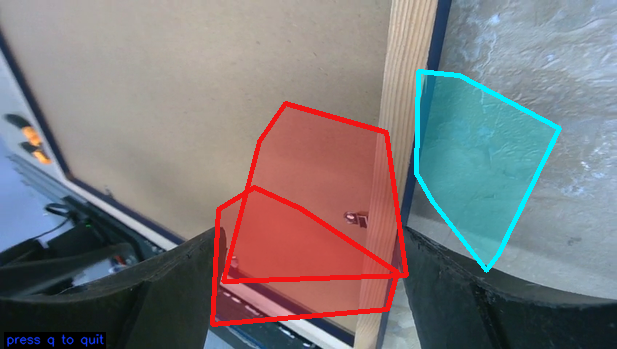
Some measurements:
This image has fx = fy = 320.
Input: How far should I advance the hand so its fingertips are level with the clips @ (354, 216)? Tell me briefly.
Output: About 0.025 m, forward only.
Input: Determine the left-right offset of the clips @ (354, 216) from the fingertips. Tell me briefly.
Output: Should be 0.025 m right.
